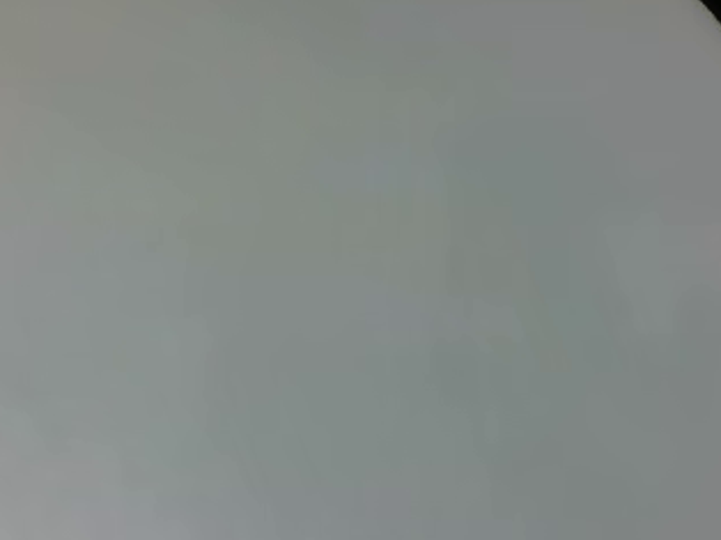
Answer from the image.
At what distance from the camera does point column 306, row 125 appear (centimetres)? Roughly 46.4 cm.
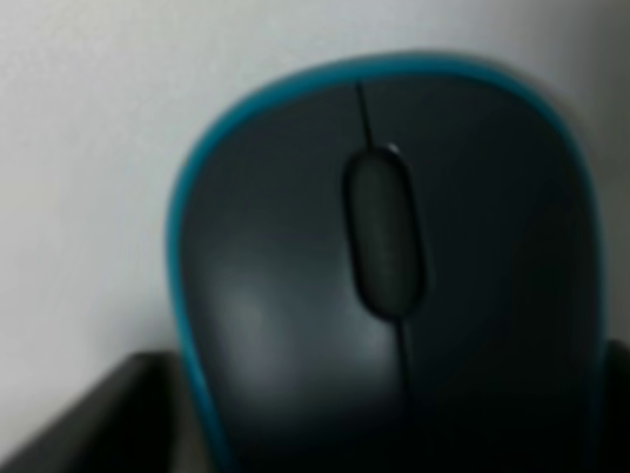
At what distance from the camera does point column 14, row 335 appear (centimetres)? Roughly 12.9 cm.
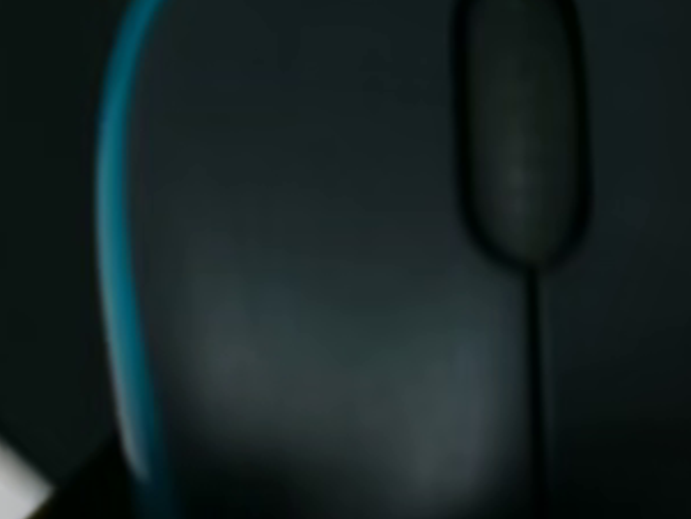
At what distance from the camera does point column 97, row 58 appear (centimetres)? Roughly 20.3 cm.
